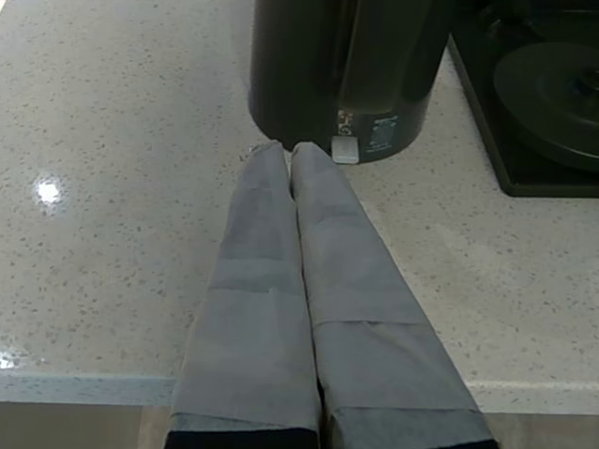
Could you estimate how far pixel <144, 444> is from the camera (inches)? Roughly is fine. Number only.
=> 40
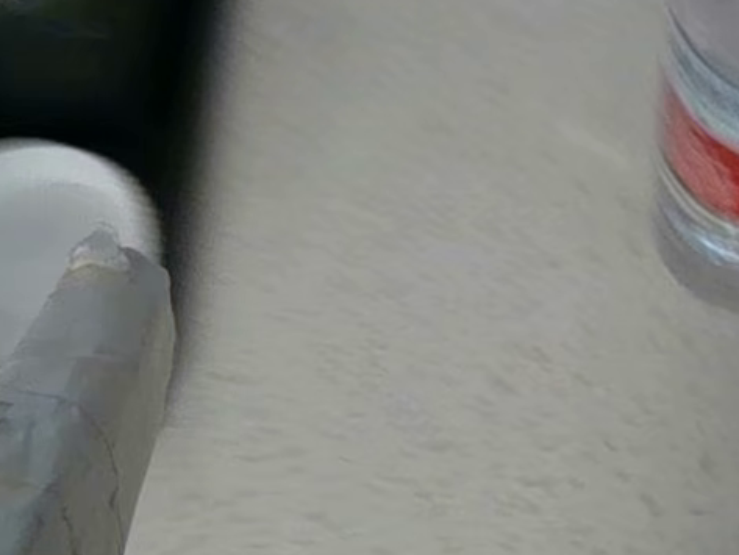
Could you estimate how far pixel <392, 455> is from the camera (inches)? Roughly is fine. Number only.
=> 12
